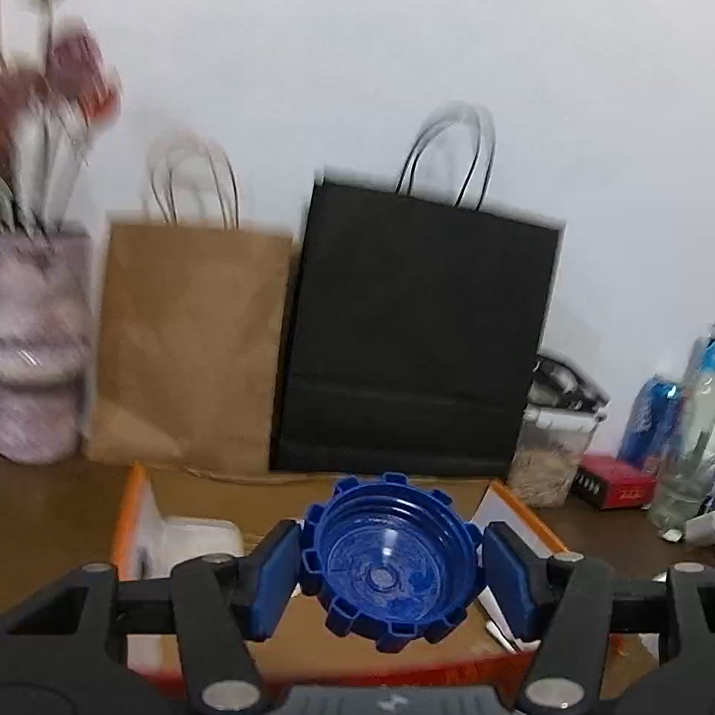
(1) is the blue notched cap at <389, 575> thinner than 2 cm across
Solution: no
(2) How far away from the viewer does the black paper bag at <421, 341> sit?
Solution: The depth is 54.0 cm.
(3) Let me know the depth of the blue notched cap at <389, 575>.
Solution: Around 14.7 cm.
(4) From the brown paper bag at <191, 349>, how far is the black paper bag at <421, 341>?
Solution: That's roughly 23.2 cm.
